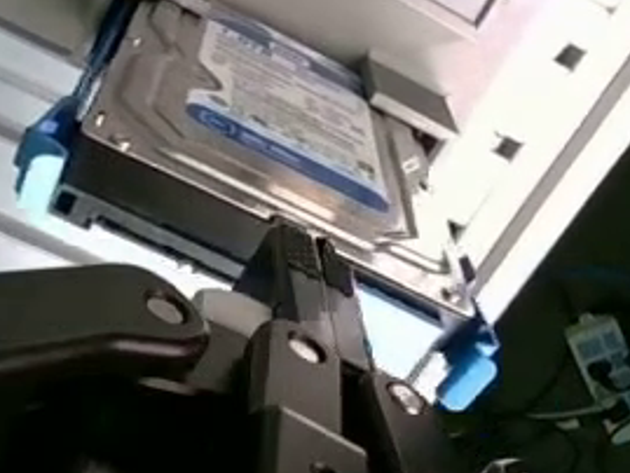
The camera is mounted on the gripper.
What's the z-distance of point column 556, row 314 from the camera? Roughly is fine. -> 138 cm
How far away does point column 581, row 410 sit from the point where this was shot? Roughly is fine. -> 143 cm
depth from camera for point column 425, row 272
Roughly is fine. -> 23 cm
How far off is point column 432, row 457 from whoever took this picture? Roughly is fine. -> 12 cm
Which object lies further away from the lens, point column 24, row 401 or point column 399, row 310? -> point column 399, row 310
